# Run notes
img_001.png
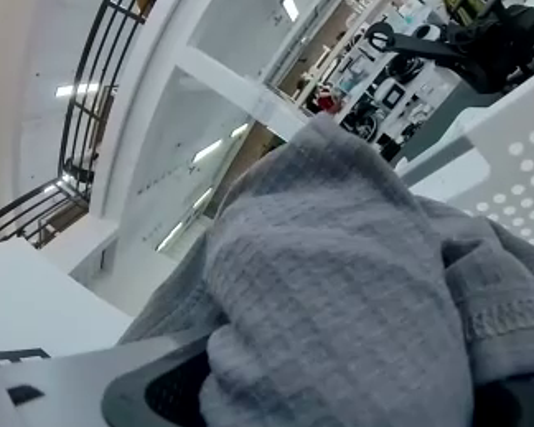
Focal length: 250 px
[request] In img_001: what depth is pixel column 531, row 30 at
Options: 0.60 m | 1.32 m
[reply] 0.60 m
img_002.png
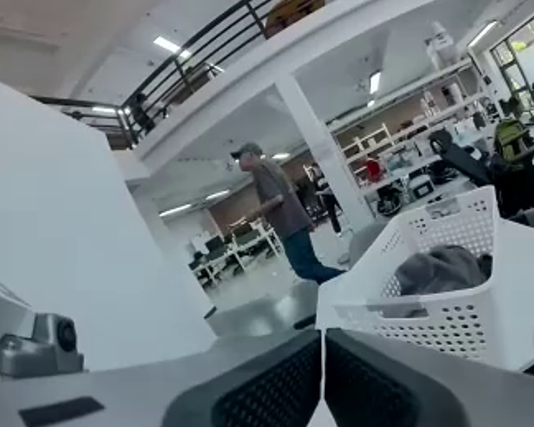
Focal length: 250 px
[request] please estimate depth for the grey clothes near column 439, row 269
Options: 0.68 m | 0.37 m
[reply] 0.37 m
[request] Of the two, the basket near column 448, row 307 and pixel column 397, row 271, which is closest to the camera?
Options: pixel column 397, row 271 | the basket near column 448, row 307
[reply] the basket near column 448, row 307
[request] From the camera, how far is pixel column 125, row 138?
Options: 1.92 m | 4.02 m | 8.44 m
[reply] 4.02 m
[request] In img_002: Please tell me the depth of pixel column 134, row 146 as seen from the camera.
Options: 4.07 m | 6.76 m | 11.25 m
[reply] 4.07 m
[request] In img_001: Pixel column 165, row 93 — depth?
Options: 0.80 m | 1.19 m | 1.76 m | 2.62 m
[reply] 2.62 m
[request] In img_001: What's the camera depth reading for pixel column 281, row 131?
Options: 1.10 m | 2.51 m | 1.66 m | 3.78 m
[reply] 2.51 m
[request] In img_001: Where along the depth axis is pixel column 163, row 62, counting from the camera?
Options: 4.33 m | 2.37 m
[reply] 2.37 m
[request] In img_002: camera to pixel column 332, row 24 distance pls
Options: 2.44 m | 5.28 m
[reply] 2.44 m
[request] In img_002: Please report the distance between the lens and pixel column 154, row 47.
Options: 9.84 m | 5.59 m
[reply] 5.59 m
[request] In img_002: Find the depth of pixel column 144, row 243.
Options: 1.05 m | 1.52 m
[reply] 1.52 m
